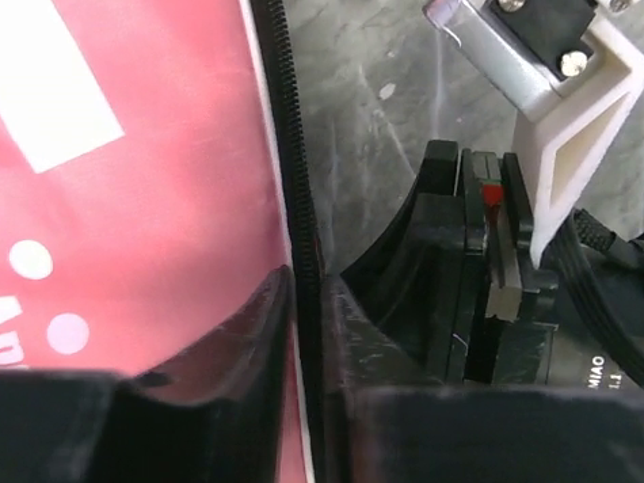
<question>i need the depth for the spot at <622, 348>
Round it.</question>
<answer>The camera is 13 centimetres from the spot at <622, 348>.</answer>
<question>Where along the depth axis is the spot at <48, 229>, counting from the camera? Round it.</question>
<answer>Around 15 centimetres.</answer>
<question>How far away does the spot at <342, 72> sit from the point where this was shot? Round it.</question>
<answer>The spot at <342, 72> sits about 22 centimetres away.</answer>
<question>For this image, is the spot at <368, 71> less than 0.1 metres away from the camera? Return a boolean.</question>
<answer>False</answer>
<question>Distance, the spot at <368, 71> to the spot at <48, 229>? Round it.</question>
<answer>They're about 14 centimetres apart.</answer>
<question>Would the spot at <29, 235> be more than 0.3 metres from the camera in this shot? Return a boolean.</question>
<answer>False</answer>
